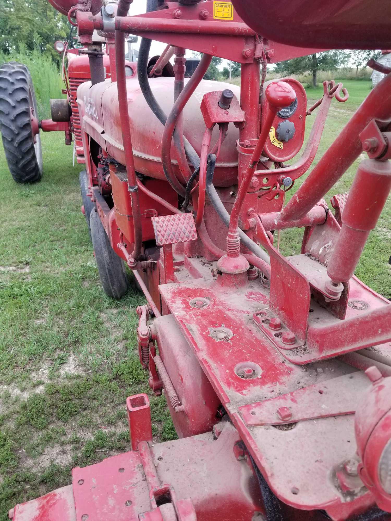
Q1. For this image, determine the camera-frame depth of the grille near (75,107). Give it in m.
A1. The camera is 4.412 metres from the grille near (75,107).

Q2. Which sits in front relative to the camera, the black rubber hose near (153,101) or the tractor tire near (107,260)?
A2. The black rubber hose is closer.

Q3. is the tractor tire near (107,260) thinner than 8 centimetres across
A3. Nope

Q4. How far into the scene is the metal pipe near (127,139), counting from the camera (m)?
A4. The metal pipe near (127,139) sits about 2.187 metres away.

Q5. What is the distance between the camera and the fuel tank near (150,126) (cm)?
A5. That's 237.1 centimetres.

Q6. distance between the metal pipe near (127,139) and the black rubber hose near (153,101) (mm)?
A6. I get 204 millimetres.

